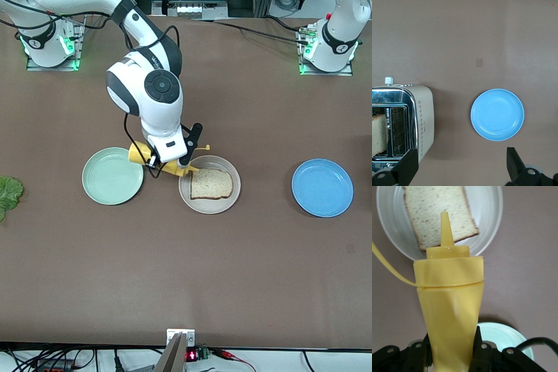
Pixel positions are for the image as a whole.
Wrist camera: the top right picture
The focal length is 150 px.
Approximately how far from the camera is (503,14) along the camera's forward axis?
54.1cm

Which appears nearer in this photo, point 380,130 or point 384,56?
point 380,130

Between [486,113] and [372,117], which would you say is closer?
[372,117]

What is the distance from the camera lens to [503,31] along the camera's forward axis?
0.546 m

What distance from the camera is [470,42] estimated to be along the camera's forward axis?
558mm

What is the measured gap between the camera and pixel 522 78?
0.555m

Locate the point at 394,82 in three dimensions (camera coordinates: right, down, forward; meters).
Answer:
(-0.270, -0.041, 0.592)

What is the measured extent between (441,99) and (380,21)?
368mm

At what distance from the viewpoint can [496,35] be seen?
54.9cm

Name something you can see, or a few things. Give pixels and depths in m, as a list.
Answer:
- blue plate (497, 114): 0.564 m
- toaster (421, 112): 0.446 m

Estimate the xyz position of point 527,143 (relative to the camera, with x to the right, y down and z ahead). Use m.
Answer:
(0.245, 0.197, 0.574)

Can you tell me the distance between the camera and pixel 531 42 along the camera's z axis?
1.776ft

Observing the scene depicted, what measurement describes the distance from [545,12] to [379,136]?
67.8 centimetres

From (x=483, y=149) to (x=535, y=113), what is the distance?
0.802ft

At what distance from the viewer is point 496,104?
56.1 centimetres

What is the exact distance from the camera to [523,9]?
0.534m

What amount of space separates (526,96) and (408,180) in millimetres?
517

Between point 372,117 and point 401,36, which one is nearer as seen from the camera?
point 372,117
